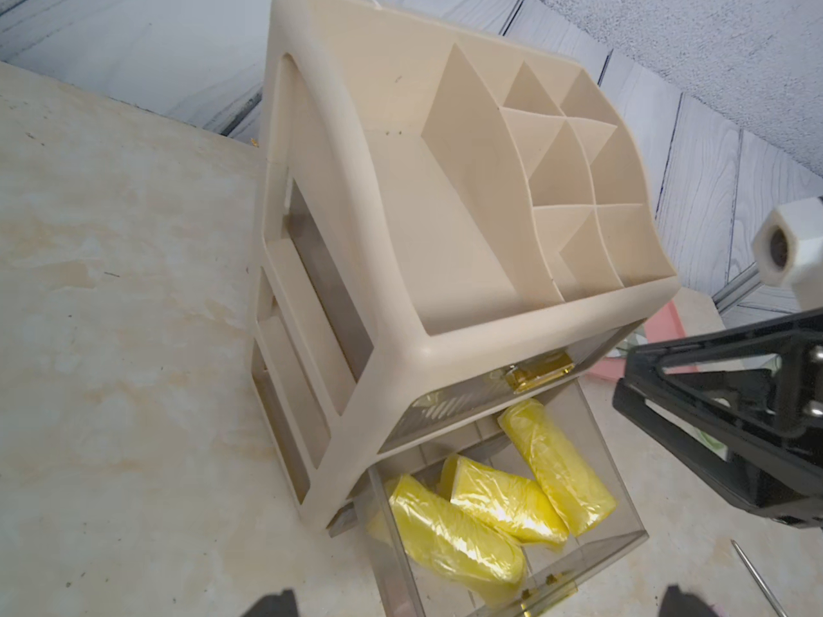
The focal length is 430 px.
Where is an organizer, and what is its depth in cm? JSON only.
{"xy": [461, 260], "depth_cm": 22.4}
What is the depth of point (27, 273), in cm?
34.1
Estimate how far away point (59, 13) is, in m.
0.42
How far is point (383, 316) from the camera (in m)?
0.16
